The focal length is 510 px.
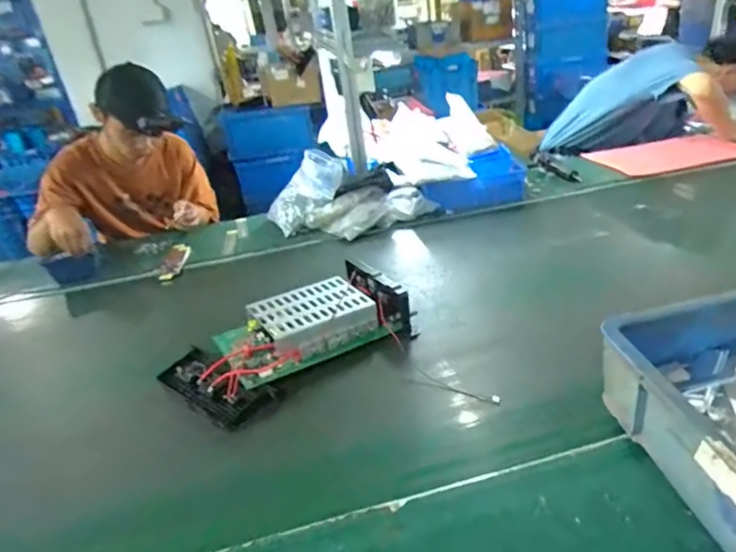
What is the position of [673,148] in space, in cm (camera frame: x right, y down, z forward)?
(104.5, -43.8, 167.1)

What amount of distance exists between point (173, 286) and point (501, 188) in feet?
2.960

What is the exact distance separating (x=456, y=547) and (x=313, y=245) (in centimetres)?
94.9

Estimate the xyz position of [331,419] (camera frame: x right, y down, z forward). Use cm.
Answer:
(-5.5, 22.1, 79.6)

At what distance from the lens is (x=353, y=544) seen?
0.558 meters

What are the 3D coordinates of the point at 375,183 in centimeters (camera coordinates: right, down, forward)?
(2.3, -25.5, 141.1)

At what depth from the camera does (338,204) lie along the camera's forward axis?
1404 millimetres

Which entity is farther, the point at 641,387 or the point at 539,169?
the point at 539,169

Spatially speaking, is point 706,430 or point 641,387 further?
point 641,387

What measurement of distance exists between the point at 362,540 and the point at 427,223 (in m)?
0.941

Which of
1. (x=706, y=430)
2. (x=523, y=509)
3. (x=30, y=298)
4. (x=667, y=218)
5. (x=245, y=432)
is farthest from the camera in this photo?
(x=30, y=298)

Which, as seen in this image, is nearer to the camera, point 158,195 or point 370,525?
point 370,525

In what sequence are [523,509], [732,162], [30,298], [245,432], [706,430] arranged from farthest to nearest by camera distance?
[732,162] > [30,298] > [245,432] > [523,509] > [706,430]

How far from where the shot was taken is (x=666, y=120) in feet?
6.052

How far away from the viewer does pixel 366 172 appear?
154.2cm

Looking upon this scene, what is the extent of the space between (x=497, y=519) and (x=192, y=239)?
1.309 m

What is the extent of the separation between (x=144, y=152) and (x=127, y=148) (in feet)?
0.193

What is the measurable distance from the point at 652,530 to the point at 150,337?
1.224 m

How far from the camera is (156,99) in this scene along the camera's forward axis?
141.7 centimetres

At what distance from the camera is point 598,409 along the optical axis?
2.215ft

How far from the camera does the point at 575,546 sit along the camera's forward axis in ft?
1.680

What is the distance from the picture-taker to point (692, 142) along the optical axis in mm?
1685

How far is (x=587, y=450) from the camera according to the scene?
60.6 centimetres
